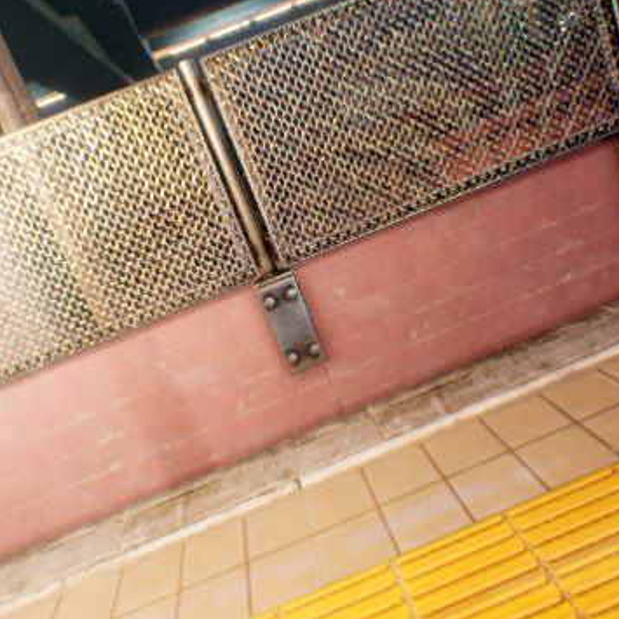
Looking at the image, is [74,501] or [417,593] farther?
[74,501]

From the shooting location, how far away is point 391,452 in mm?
3131

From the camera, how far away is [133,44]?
20993 mm

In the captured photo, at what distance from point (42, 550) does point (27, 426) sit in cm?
75

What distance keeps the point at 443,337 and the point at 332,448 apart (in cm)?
97

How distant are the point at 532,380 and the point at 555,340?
379 millimetres

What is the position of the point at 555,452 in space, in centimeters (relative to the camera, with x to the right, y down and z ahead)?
(111, 63, 270)

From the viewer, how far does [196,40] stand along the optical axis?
28145 mm

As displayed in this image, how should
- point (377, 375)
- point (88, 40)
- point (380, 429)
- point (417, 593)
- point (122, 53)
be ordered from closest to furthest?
point (417, 593) → point (380, 429) → point (377, 375) → point (88, 40) → point (122, 53)

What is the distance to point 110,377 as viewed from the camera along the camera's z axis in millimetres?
3269

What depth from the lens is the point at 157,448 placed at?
11.3 feet

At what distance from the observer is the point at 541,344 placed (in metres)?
3.50

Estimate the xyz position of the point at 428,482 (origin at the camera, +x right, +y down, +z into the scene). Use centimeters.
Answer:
(56, 81, 282)

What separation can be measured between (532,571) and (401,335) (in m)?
1.55

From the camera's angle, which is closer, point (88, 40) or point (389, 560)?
point (389, 560)

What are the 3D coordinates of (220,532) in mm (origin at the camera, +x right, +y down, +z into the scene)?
(-476, 1149, 3022)

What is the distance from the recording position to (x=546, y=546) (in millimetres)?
2256

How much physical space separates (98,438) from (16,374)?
2.09 feet

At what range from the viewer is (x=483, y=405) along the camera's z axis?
3.22 metres

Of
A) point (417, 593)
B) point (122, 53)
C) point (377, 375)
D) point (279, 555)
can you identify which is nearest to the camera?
point (417, 593)

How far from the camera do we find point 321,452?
3.32 metres

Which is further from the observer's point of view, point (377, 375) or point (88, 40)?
point (88, 40)

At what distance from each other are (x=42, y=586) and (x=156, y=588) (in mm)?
812
